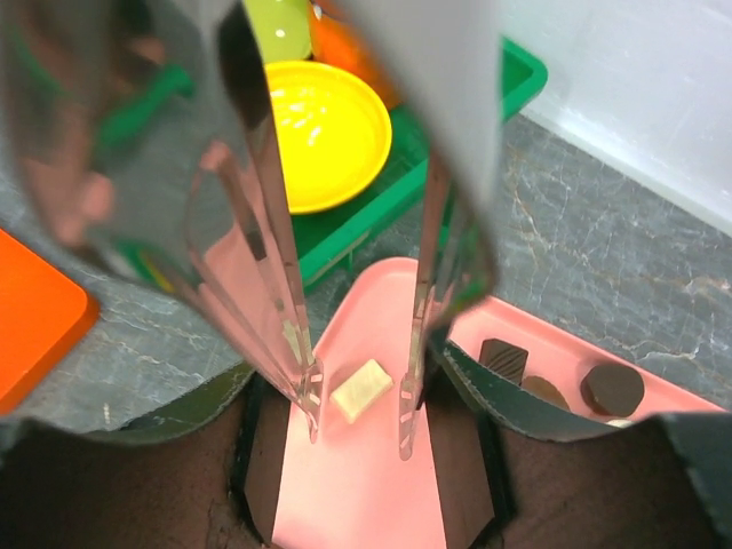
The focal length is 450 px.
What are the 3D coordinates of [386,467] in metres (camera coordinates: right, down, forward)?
(0.013, 0.111, 0.257)

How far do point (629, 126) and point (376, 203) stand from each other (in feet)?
0.781

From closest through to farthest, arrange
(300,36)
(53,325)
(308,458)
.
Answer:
(308,458) → (53,325) → (300,36)

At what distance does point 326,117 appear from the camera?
0.304 metres

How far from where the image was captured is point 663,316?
0.305 metres

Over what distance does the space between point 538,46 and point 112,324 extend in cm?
37.8

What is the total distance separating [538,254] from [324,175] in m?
0.162

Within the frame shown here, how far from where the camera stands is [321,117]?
0.999 feet

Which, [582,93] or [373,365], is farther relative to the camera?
[582,93]

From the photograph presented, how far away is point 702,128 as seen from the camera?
32.1cm

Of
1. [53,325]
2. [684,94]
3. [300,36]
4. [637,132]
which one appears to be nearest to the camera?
[53,325]

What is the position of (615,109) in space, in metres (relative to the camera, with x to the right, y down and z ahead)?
(0.200, -0.132, 0.352)

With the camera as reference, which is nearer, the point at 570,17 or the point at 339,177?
the point at 339,177

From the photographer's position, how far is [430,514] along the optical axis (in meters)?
0.248

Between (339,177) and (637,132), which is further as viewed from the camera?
(637,132)

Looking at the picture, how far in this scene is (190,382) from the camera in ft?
0.901

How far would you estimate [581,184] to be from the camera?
0.348 m

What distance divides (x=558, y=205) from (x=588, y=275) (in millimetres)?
59

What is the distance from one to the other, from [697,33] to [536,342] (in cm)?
22.3

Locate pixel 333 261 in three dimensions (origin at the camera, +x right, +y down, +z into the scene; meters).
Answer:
(-0.017, -0.008, 0.248)

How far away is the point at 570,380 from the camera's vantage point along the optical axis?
0.278 metres

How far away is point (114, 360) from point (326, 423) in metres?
0.139

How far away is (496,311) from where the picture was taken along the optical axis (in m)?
0.294
